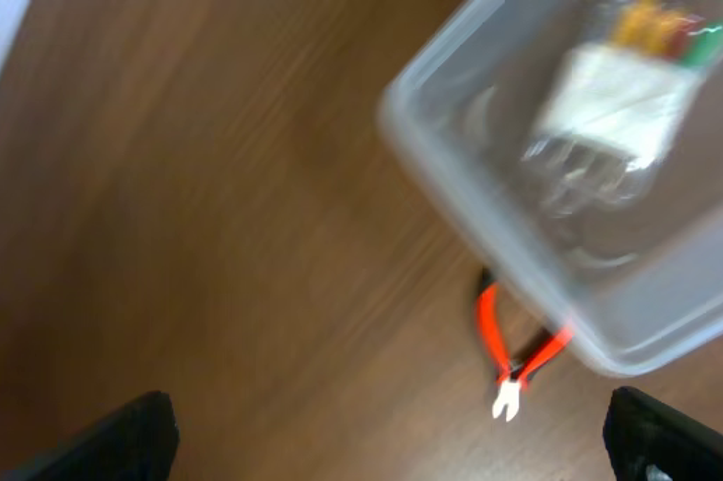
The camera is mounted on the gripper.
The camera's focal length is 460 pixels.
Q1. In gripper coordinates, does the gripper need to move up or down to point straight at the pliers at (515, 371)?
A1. down

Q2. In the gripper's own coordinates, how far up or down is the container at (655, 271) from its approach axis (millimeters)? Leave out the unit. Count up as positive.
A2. -68

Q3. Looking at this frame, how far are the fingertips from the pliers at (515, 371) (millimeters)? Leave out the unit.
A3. 260

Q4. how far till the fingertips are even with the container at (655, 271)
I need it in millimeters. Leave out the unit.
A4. 188

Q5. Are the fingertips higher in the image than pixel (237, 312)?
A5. No.

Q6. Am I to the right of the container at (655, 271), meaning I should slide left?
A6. No.

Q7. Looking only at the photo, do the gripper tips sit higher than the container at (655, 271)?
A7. No.

